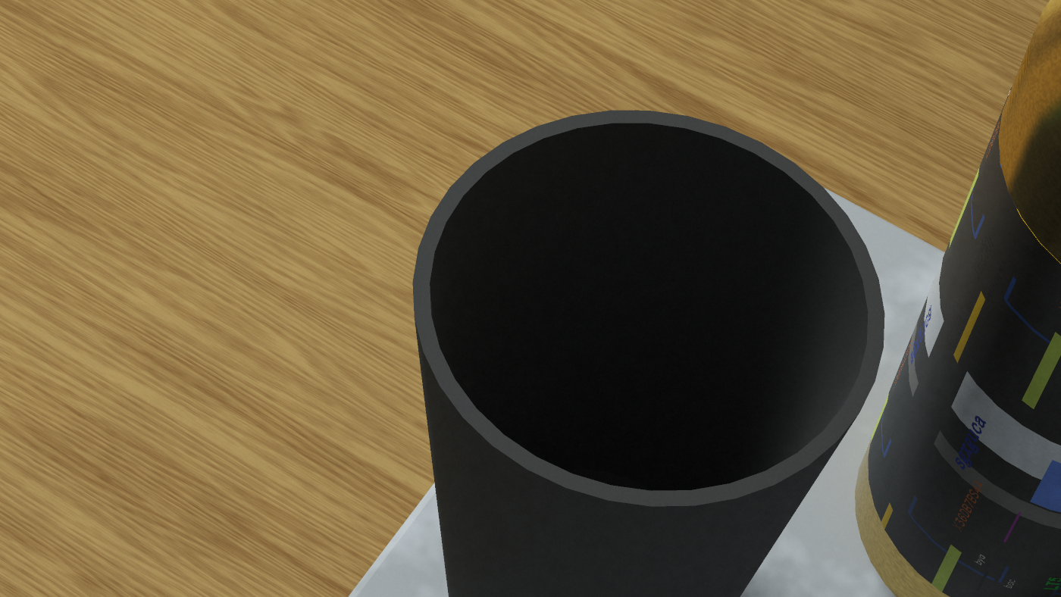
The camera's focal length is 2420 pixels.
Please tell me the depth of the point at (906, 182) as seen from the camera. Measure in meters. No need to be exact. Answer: Depth: 1.54 m.
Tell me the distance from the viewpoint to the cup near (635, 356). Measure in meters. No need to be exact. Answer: Depth: 0.50 m.
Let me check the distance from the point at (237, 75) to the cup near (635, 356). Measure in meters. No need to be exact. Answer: Straight line: 1.07 m.
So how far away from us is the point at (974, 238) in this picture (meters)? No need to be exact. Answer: The camera is 0.44 m from the point at (974, 238).
